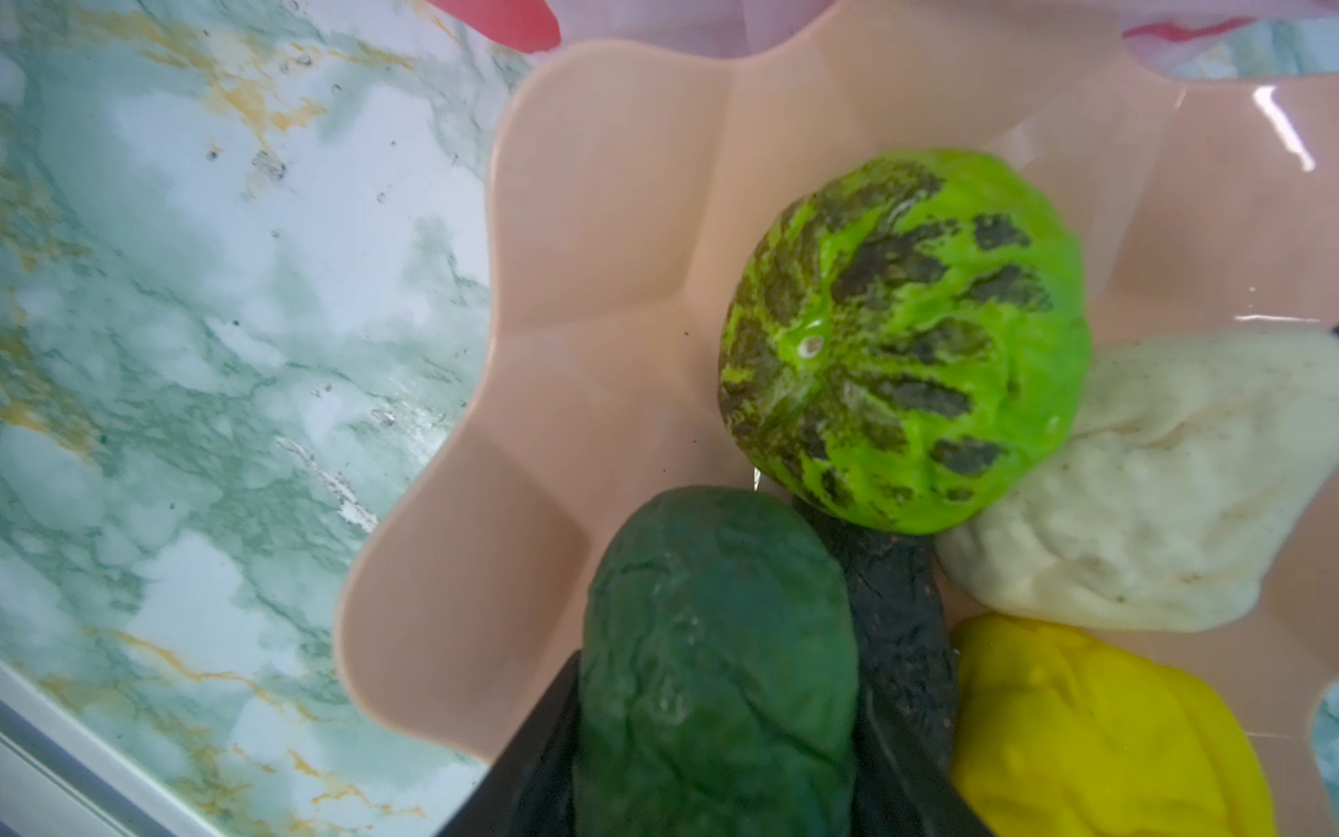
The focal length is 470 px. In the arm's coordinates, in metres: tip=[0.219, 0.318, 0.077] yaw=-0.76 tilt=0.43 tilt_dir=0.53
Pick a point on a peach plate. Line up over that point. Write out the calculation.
Peach plate: pixel (616, 217)
Where the gripper would land: (698, 676)
Error right in the image ≈ -0.017 m
Error up in the image ≈ 0.087 m
Image right, in the arm's axes = (cos(yaw), sin(yaw)) = (cos(-0.76), sin(-0.76)) = (0.725, -0.689)
Image up, in the arm's axes = (-sin(yaw), cos(yaw)) = (0.689, 0.725)
Move = error right × image right + error up × image up = -0.017 × (0.725, -0.689) + 0.087 × (0.689, 0.725) = (0.048, 0.075) m
New position = tip + move = (0.219, 0.318) + (0.048, 0.075) = (0.267, 0.393) m
Distance to move = √(0.048² + 0.075²) = 0.089 m
Lined up to begin with (within 0.02 m)? 0.089 ≥ 0.02, so no
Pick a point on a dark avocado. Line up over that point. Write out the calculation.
Dark avocado: pixel (717, 667)
Where the gripper would land: (698, 676)
Error right in the image ≈ -0.002 m
Error up in the image ≈ 0.018 m
Image right, in the arm's axes = (cos(yaw), sin(yaw)) = (cos(-0.76), sin(-0.76)) = (0.725, -0.689)
Image up, in the arm's axes = (-sin(yaw), cos(yaw)) = (0.689, 0.725)
Move = error right × image right + error up × image up = -0.002 × (0.725, -0.689) + 0.018 × (0.689, 0.725) = (0.011, 0.014) m
New position = tip + move = (0.219, 0.318) + (0.011, 0.014) = (0.230, 0.332) m
Distance to move = √(0.011² + 0.014²) = 0.018 m
Lined up to begin with (within 0.02 m)? 0.018 < 0.02, so yes
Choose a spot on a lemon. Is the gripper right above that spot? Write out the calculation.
Lemon: pixel (1086, 732)
Where the gripper would land: (698, 676)
Error right in the image ≈ 0.082 m
Error up in the image ≈ -0.013 m
Image right, in the arm's axes = (cos(yaw), sin(yaw)) = (cos(-0.76), sin(-0.76)) = (0.725, -0.689)
Image up, in the arm's axes = (-sin(yaw), cos(yaw)) = (0.689, 0.725)
Move = error right × image right + error up × image up = 0.082 × (0.725, -0.689) + (-0.013) × (0.689, 0.725) = (0.050, -0.066) m
New position = tip + move = (0.219, 0.318) + (0.050, -0.066) = (0.269, 0.252) m
Distance to move = √(0.050² + (-0.066)²) = 0.083 m
Lined up (within 0.02 m)? 0.083 ≥ 0.02, so no
